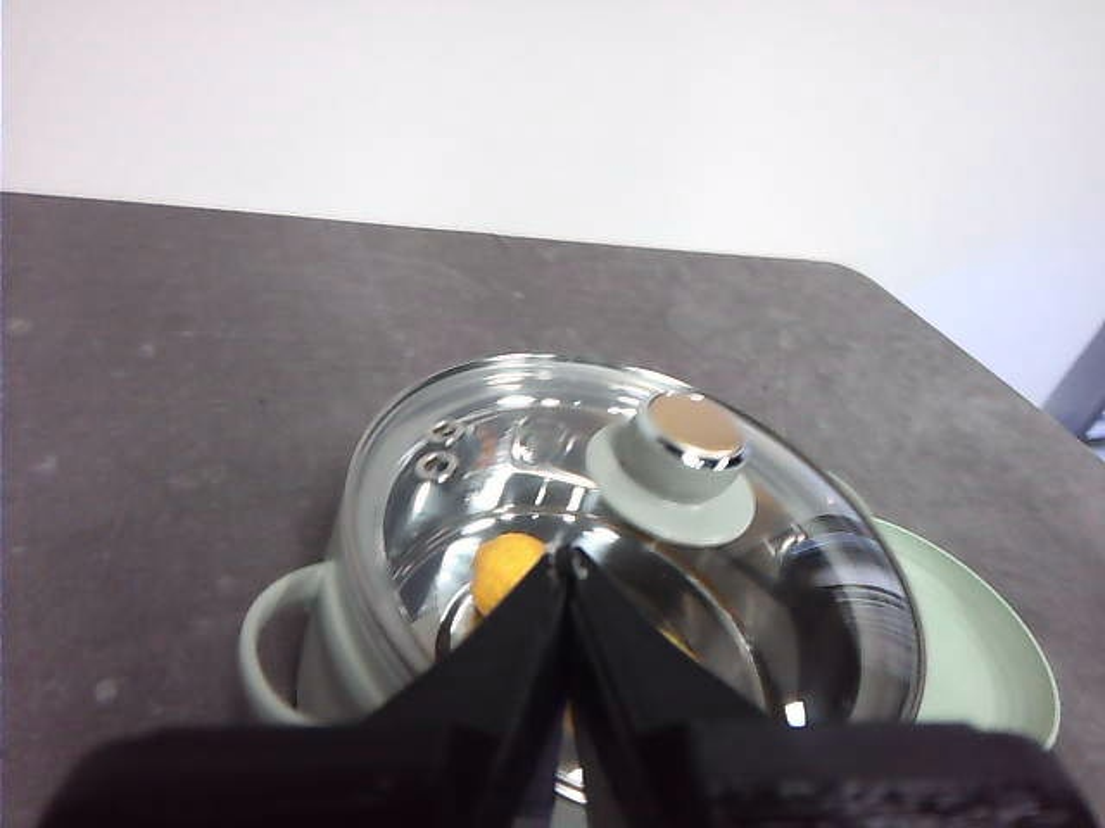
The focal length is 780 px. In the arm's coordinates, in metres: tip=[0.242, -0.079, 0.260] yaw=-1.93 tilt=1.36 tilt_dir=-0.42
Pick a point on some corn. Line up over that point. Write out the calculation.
Corn: at (505, 566)
Spot straight below the gripper: below the picture
Error right in the picture ≈ 0.017 m
Error up in the picture ≈ 0.172 m
Picture right, in the arm's axes = (cos(yaw), sin(yaw)) = (cos(-1.93), sin(-1.93)) = (-0.352, -0.936)
Picture up, in the arm's axes = (-sin(yaw), cos(yaw)) = (0.936, -0.352)
Move = error right * picture right + error up * picture up = 0.017 * (-0.352, -0.936) + 0.172 * (0.936, -0.352) = (0.155, -0.076) m
Target = tip + move = (0.242, -0.079) + (0.155, -0.076) = (0.397, -0.155) m
Length of the move = sqrt(0.155^2 + (-0.076)^2) = 0.173 m
Already lined up (within 0.02 m)? 0.173 >= 0.02, so no
